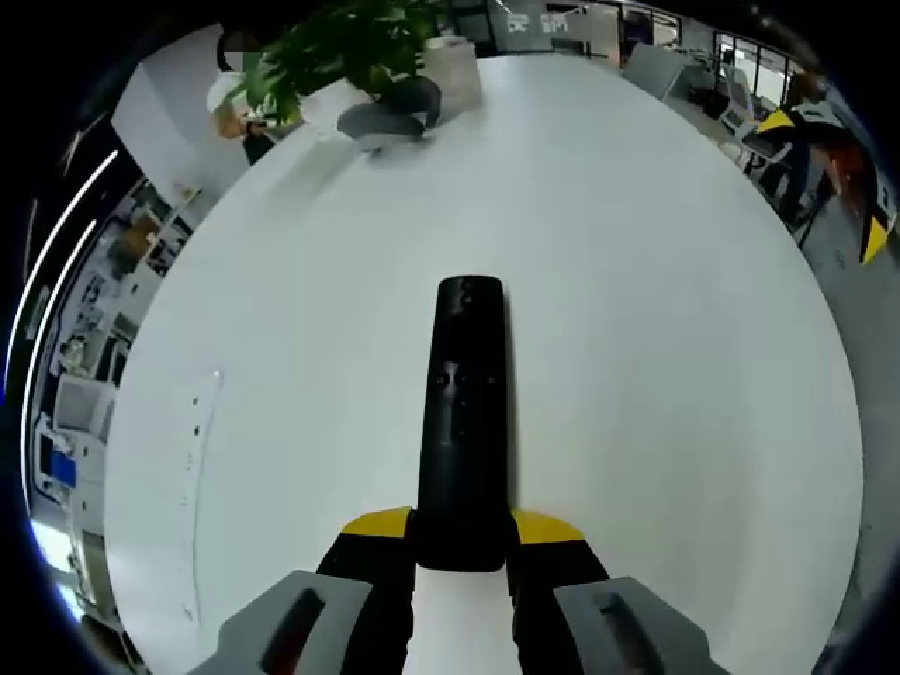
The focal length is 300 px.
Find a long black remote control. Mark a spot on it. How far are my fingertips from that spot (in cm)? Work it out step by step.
Where the fingertips would meet: at (459, 475), depth ~ 12.4 cm
Long black remote control: at (460, 521), depth ~ 10.1 cm
Forward = object depth - fingertip depth = 10.1 - 12.4 = -2.3 cm
Right of the fingertips ~ 0.1 cm
Down from the fingertips ~ 1.0 cm
Total distance = sqrt(forward**2 + right**2 + down**2) = sqrt((-2.3)**2 + 0.1**2 + 1.0**2) = 2.5 cm
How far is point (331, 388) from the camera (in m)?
0.177
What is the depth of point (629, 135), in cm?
25.3
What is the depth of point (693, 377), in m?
0.133
